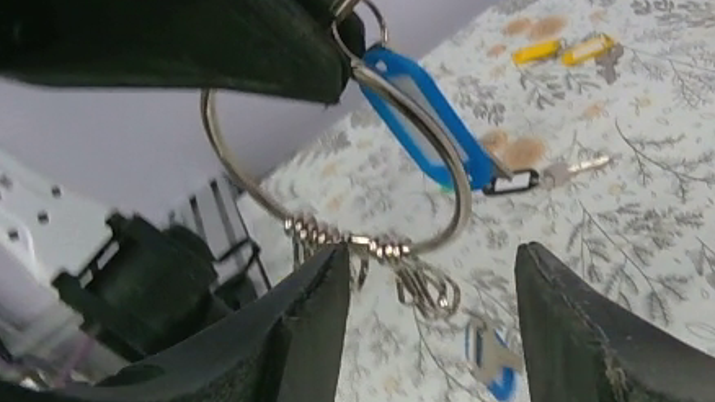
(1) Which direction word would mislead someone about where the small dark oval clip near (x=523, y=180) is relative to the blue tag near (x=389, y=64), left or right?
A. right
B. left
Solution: B
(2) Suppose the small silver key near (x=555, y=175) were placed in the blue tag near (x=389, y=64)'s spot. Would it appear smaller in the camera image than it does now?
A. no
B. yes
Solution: A
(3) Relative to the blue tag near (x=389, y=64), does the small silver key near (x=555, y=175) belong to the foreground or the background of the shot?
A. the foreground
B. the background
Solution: B
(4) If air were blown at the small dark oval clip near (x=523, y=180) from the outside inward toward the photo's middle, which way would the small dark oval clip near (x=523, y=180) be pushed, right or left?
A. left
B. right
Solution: A
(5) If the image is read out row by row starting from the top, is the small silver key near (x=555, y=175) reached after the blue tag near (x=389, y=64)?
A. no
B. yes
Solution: B
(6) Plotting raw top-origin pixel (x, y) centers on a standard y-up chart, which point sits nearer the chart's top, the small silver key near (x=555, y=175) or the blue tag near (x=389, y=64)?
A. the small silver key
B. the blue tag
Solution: A
